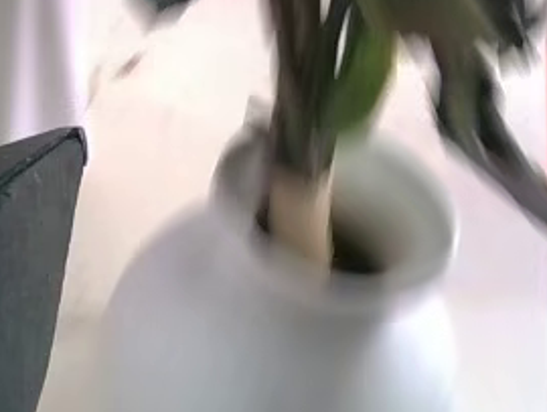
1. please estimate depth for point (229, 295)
158 mm
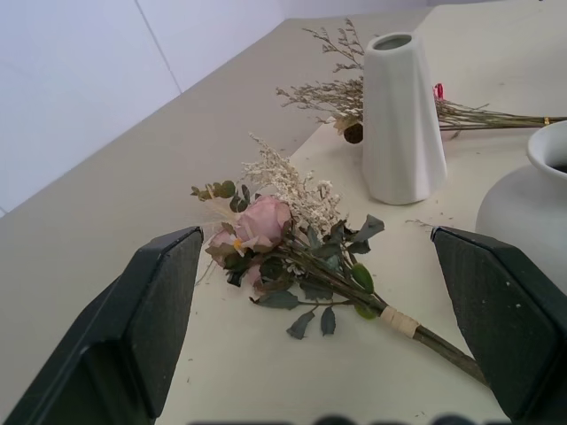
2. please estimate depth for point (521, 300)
66 mm
